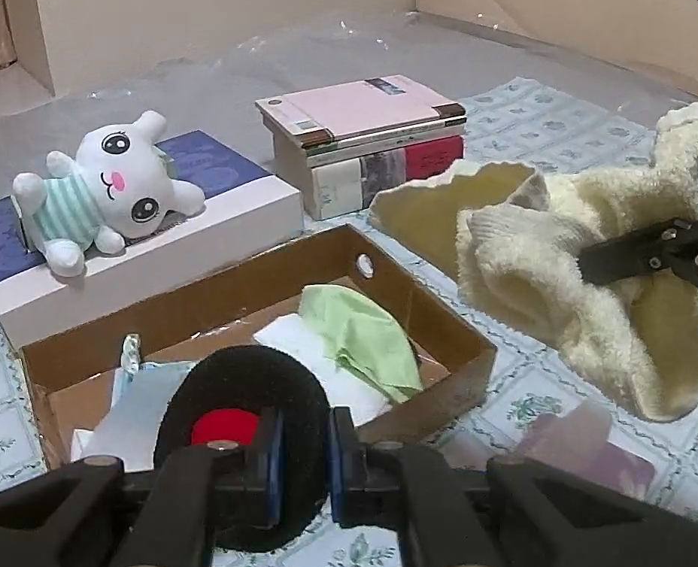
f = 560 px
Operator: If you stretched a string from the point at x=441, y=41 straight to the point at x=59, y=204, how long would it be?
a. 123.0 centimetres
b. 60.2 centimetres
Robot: a
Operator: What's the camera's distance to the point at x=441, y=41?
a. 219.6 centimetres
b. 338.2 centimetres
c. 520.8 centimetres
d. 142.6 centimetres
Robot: d
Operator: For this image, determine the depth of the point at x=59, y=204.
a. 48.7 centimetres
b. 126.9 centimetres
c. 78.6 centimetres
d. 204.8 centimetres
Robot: a
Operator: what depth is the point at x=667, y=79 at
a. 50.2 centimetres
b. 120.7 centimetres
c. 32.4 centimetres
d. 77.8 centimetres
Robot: b
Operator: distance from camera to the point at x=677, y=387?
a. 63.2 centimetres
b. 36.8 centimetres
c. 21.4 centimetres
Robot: c
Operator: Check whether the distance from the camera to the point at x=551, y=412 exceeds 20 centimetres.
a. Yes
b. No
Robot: a
